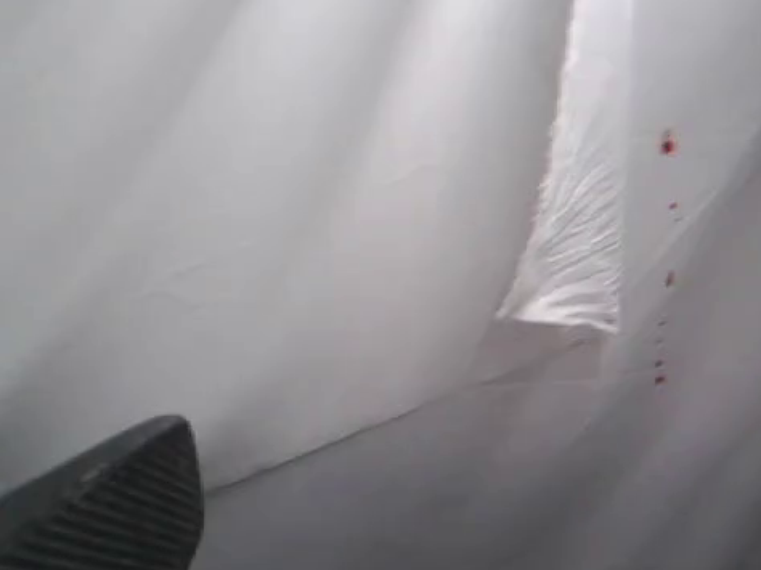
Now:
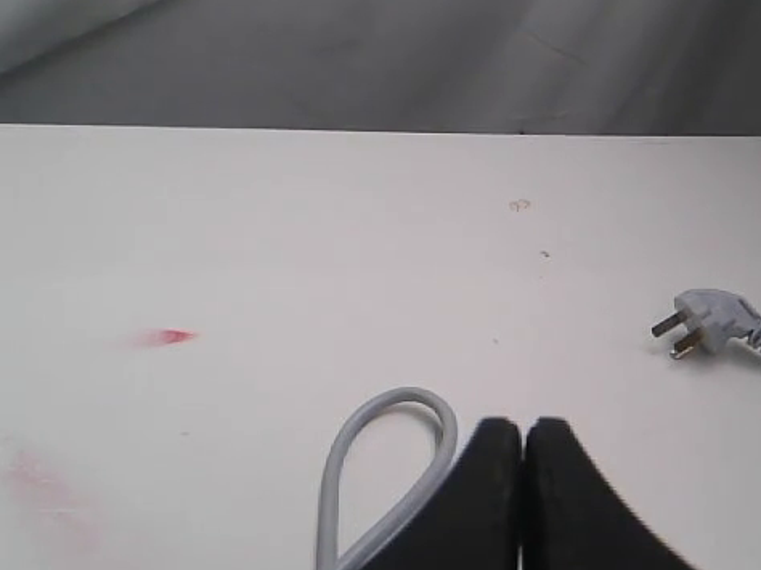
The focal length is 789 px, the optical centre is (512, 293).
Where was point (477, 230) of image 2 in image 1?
out of view
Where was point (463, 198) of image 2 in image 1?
out of view
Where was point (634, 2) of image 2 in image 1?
[751, 461]
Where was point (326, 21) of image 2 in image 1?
[438, 476]
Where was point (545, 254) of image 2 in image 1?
out of view
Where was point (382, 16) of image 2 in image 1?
[494, 471]
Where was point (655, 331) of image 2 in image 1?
out of view
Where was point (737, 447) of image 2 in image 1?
out of view
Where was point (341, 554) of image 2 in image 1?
out of view
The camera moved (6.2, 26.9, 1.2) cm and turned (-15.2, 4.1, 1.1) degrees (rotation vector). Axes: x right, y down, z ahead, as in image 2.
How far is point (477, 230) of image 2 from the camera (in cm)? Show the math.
In image 1: out of view, so can't triangulate
Depth ≈ 54.0 cm
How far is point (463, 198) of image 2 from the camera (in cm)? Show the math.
In image 1: out of view, so can't triangulate
Depth ≈ 57.9 cm
